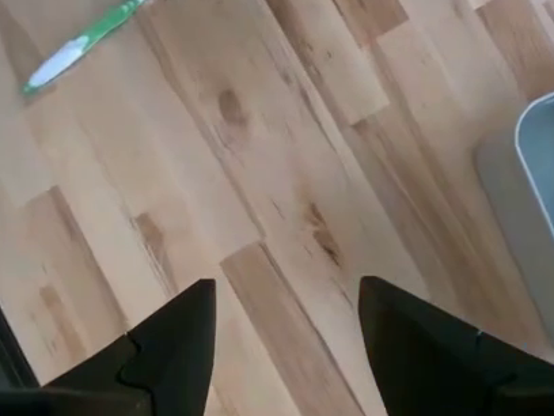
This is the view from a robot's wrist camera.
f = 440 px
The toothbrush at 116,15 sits 33.3cm from the gripper's fingertips.
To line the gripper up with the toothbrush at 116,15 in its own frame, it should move 12.4cm to the left and 8.5cm up.
